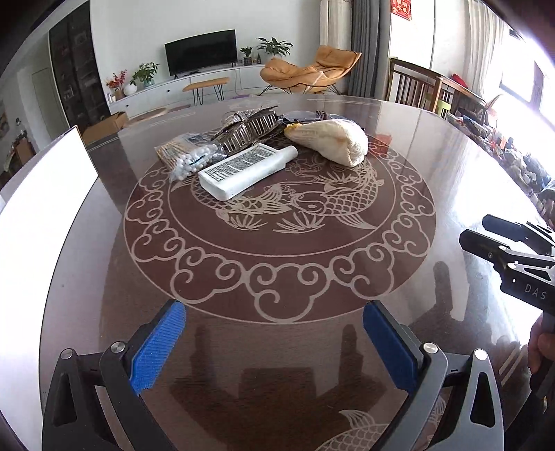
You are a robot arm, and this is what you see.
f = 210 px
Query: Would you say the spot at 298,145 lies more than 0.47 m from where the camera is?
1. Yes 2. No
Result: 2. No
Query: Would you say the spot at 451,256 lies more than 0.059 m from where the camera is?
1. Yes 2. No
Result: 1. Yes
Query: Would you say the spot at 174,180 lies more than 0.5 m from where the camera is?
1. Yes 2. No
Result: 2. No
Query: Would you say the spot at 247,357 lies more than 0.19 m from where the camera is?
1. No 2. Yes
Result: 1. No
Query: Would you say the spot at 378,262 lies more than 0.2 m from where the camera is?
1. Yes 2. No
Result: 2. No
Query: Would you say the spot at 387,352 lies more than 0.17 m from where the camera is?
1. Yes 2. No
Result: 2. No
